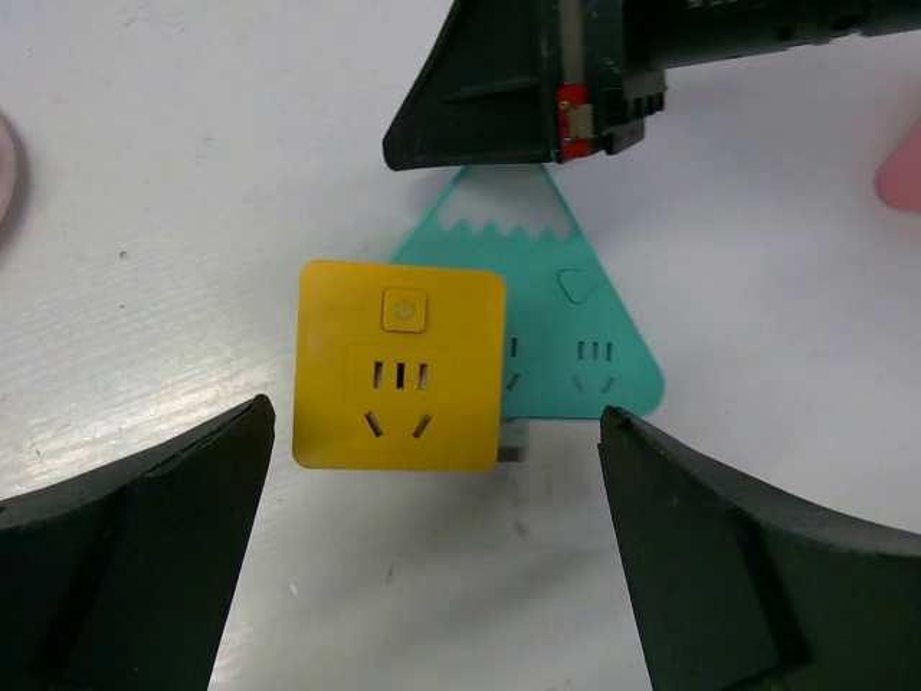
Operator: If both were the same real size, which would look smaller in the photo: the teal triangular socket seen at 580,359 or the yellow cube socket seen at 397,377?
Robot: the teal triangular socket
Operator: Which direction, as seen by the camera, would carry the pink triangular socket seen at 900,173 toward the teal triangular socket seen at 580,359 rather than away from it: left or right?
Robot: left
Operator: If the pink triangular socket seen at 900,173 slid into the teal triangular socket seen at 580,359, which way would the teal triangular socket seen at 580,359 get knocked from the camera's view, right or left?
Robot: left
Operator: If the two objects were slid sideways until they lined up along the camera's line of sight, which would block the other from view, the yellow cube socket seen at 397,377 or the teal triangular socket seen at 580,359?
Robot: the yellow cube socket
